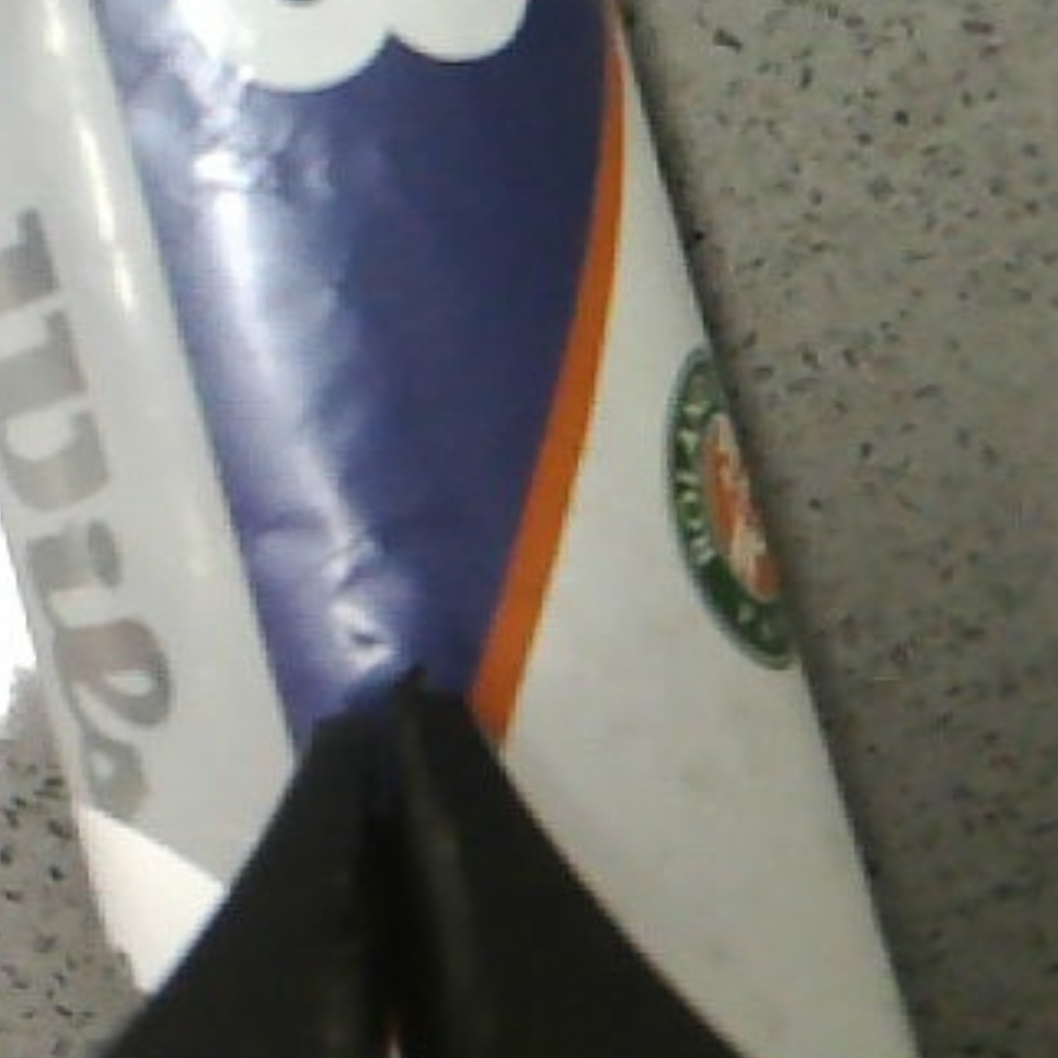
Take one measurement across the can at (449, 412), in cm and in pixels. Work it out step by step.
Real span: about 5.9 cm
Edges: (12, 538), (704, 340)
Span in the image = sqrt((704 - 12)^2 + (538 - 340)^2) = 720 px
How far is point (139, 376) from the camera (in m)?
0.121
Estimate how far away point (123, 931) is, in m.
0.132
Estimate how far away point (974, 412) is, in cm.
19.4
